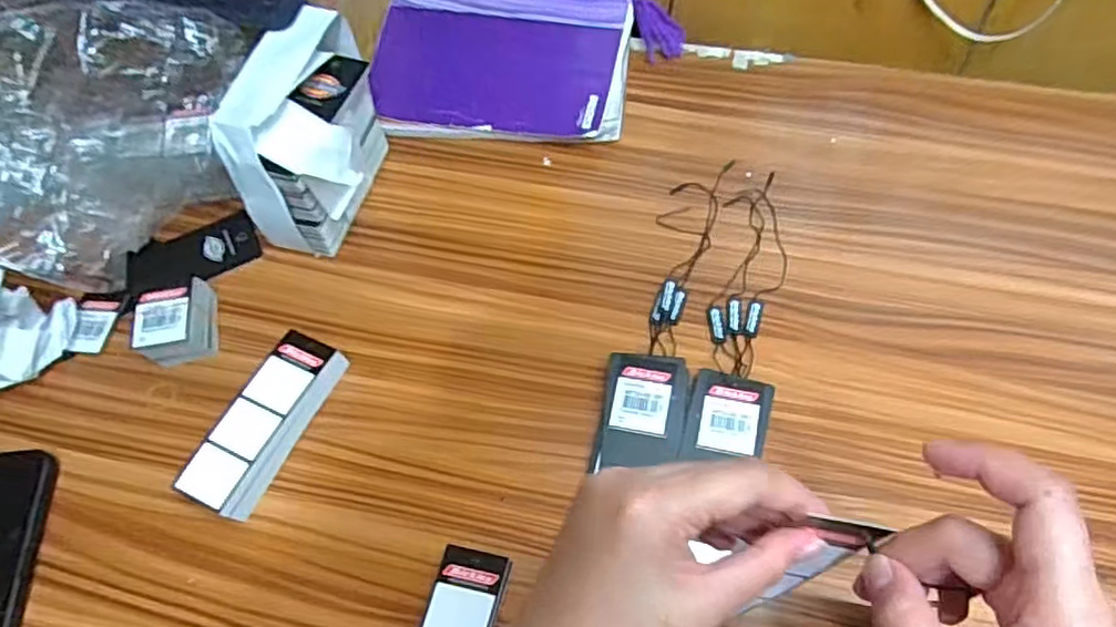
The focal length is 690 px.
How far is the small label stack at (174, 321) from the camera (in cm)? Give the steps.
Edge pixels: (131, 323), (217, 323)
True size ~ 5.8 cm
Size in pixels = 217 - 131 = 86 px
Distance from the camera = focal length * true size / size in pixels = 690 * 5.8 / 86 = 46.5 cm
